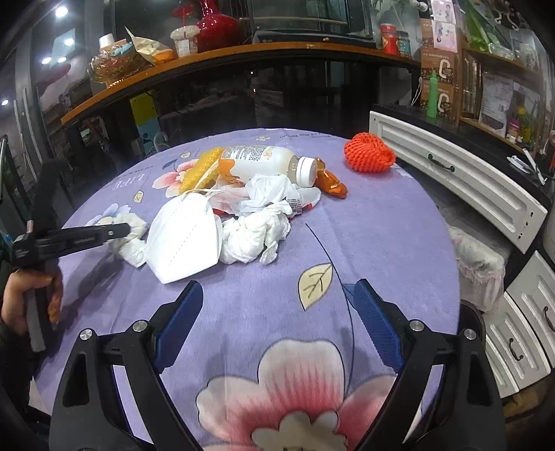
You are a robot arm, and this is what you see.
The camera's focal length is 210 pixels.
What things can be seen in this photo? Flowered cloth, crumpled white items, a cylindrical container, a crumpled orange-red item, white drawers, a wooden counter, black grippers
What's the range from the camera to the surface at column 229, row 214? 10.8 in.
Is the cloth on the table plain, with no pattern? No, the cloth has a pattern of flowers and leaves.
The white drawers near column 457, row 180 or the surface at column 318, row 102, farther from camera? The surface at column 318, row 102.
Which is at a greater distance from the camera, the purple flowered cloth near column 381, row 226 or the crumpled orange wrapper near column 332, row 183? The crumpled orange wrapper.
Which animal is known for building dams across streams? The beaver is known for building dams across streams.
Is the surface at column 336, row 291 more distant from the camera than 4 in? Yep.
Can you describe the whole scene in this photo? A table covered with a purple-blue flowered cloth holds a pile of crumpled white and colored items, with a crumpled orange-red piece set apart from them. Black gripper fingers reach in from the bottom, and another dark gripper is at the left. Behind the table are a raised wooden counter with things on it and white drawers.
